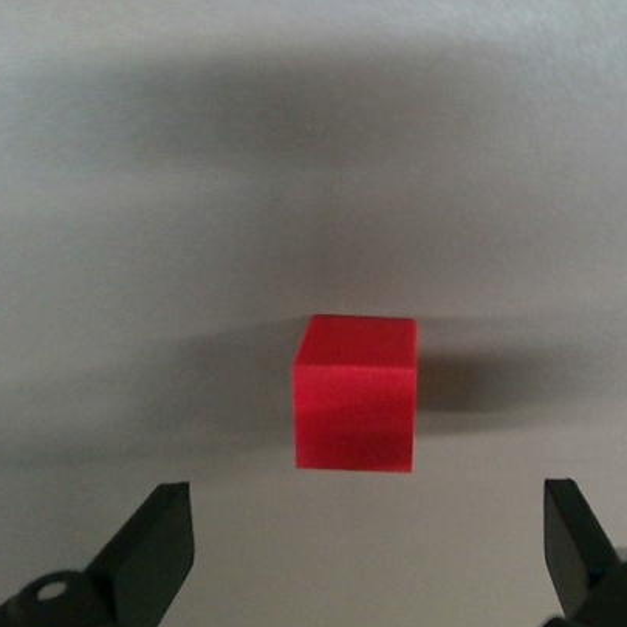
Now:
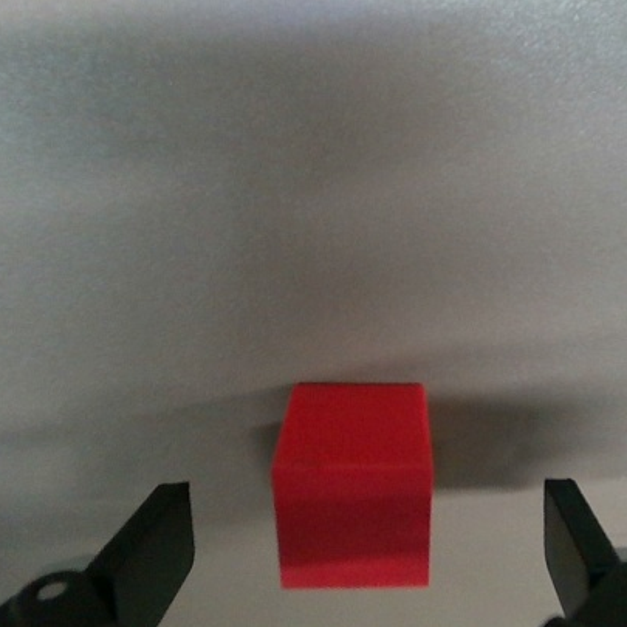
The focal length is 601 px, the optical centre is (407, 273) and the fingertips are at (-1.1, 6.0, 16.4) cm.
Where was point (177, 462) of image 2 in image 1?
[210, 380]
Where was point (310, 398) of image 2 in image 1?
[324, 324]
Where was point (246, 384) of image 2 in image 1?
[271, 316]
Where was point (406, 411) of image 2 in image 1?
[401, 335]
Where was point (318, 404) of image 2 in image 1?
[330, 328]
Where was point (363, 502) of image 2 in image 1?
[363, 397]
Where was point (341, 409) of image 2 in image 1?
[349, 333]
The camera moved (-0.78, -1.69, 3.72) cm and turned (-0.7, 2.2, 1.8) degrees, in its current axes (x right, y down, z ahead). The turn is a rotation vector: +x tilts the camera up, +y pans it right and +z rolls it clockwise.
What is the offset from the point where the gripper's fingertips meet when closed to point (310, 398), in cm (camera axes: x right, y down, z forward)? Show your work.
Match in image 1: (324, 324)
Lens distortion: small
With the camera's turn undone = (324, 324) rotated by (0.7, -2.2, -1.8) degrees = (302, 320)
Disparity in y = 320 - 398 = -78 px
Pixels from centre = 320 - 273 = 47 px
Depth = (focal length * move down - pixels from centre * move ahead) / disparity = (601 * (-1.69) - 47 * 3.72) / (-78) = (-1015.69 - 174.84) / (-78) = -1190.53 / (-78) = 15.3 cm
Right of the camera = (x - centre x) * depth / focal length = (310 - 407) * 15.3 / 601 = -2.5 cm
Down from the camera = (y - centre y) * depth / focal length = (398 - 273) * 15.3 / 601 = 3.2 cm
From the fingertips = (right, down, depth) - fingertips = (-2.5, 3.2, 15.3) - (-1.1, 6.0, 16.4) = (-1.4, -2.8, -1.1) cm
Between the fingers? no
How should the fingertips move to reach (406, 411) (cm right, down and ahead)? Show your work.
Match in image 1: (401, 335)
Lens distortion: small
With the camera's turn undone = (401, 335) rotated by (0.7, -2.2, -1.8) degrees = (380, 328)
Disparity in y = 328 - 411 = -83 px
Pixels from centre = 328 - 273 = 55 px
Depth = (focal length * move down - pixels from centre * move ahead) / disparity = (601 * (-1.69) - 55 * 3.72) / (-83) = (-1015.69 - 204.6) / (-83) = -1220.29 / (-83) = 14.7 cm
Right of the camera = (x - centre x) * depth / focal length = (406 - 407) * 14.7 / 601 = 0.0 cm
Down from the camera = (y - centre y) * depth / focal length = (411 - 273) * 14.7 / 601 = 3.4 cm
From the fingertips = (right, down, depth) - fingertips = (0.0, 3.4, 14.7) - (-1.1, 6.0, 16.4) = (1.1, -2.6, -1.7) cm
Between the fingers? no
